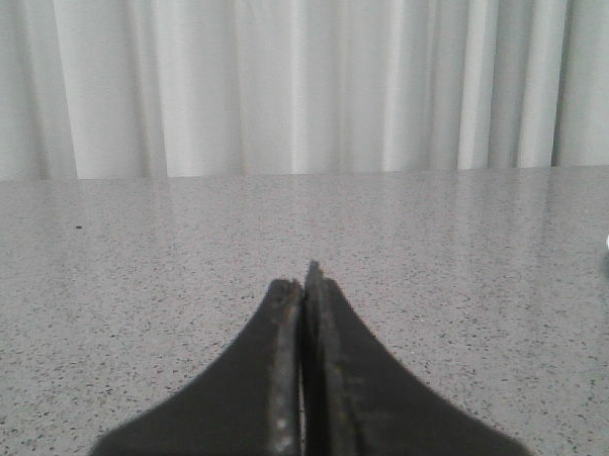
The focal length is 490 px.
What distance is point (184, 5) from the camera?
0.633m

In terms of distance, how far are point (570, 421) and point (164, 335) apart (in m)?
0.229

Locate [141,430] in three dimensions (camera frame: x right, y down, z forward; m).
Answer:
(-0.020, 0.024, 0.061)

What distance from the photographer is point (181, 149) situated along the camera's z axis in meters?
0.701

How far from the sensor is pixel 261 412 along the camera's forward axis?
2.61 inches

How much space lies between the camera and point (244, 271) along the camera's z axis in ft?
1.325

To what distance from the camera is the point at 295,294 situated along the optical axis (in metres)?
0.113

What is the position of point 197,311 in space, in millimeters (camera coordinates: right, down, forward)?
(-73, 57, 345)

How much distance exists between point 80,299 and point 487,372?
0.279 m

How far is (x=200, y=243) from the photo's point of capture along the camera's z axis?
0.467 m

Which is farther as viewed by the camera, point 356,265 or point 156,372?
point 356,265

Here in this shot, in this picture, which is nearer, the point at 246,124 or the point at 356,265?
the point at 356,265

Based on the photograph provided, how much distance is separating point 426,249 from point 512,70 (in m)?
0.397

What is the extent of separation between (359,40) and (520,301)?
44.5 centimetres

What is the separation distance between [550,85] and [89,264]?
2.065ft

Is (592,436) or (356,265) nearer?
(592,436)

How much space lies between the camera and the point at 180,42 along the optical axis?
647 millimetres

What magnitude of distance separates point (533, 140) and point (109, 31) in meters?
0.608

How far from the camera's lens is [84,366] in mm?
291

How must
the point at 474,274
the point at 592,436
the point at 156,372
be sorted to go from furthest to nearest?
the point at 474,274
the point at 156,372
the point at 592,436

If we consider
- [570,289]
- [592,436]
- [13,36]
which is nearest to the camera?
[592,436]

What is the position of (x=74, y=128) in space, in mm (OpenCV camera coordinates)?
(-319, -138, 686)

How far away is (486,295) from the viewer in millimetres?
354
